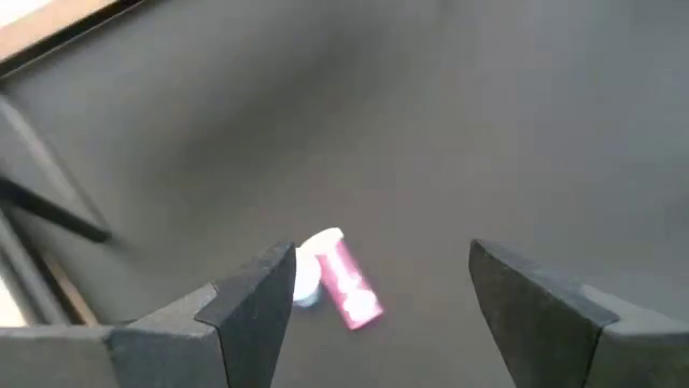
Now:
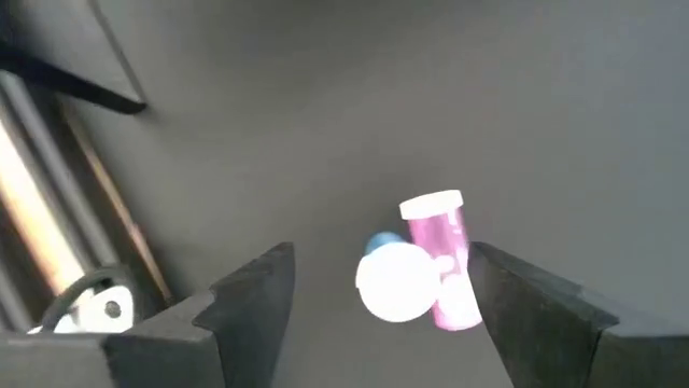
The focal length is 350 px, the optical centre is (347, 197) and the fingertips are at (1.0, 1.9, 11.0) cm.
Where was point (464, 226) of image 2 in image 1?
[350, 254]
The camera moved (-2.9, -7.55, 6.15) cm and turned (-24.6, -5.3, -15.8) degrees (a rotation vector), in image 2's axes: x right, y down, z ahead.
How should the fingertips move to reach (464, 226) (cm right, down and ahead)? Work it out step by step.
In image 1: (350, 254)
Lens distortion: small
Corrected for the turn = (350, 254) rotated by (24.6, 5.3, 15.8) degrees = (388, 106)
Parallax in y = 106 - 226 = -120 px
Pixels from centre = 106 - 197 = -91 px
Depth = (focal length × move down - pixels from centre × move ahead) / parallax = (350 × (-7.55) - (-91) × 6.15) / (-120) = (-2642.5 - (-559.65)) / (-120) = -2082.85 / (-120) = 17.4 cm
Right of the camera = (x - centre x) × depth / focal length = (464 - 347) × 17.4 / 350 = 5.8 cm
Down from the camera = (y - centre y) × depth / focal length = (226 - 197) × 17.4 / 350 = 1.4 cm
From the fingertips = (right, down, depth) - fingertips = (5.8, 1.4, 17.4) - (1.0, 1.9, 11.0) = (4.8, -0.5, 6.4) cm
If I closed now, would that point be between the fingertips? no
